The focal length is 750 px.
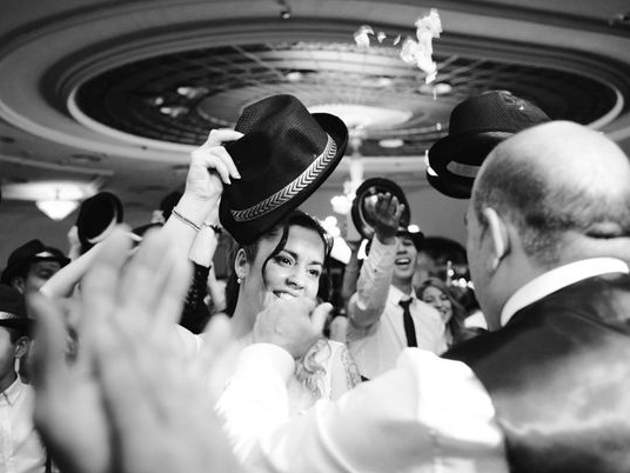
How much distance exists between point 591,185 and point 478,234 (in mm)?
218

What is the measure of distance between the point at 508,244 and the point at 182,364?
2.70ft

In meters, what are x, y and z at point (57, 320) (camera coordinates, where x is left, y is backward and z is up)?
(0.20, -0.59, -0.07)

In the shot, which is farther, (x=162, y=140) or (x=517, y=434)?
(x=162, y=140)

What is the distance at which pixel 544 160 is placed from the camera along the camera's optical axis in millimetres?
1258

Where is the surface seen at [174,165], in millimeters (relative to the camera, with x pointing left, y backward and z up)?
(2367, -12631, 1198)

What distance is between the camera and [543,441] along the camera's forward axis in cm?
108

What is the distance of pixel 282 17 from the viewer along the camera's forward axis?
6.91m

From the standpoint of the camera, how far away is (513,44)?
762 cm

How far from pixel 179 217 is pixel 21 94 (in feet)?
25.4

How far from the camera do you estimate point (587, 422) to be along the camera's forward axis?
3.57 ft

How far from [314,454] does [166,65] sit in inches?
294

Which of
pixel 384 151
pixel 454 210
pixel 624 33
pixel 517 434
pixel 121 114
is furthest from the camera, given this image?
pixel 454 210

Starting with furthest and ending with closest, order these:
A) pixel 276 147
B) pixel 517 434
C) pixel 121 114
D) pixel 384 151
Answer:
pixel 384 151 → pixel 121 114 → pixel 276 147 → pixel 517 434

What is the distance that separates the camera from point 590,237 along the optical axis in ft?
4.09

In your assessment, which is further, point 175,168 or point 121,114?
point 175,168

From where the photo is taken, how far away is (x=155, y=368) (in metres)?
0.58

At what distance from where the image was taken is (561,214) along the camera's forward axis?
124cm

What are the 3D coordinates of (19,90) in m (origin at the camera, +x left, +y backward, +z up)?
(3.36, -8.51, 1.66)

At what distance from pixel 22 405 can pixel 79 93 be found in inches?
242

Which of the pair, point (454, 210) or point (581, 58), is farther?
point (454, 210)

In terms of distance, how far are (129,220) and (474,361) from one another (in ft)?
53.5

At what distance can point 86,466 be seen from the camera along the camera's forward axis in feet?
1.79
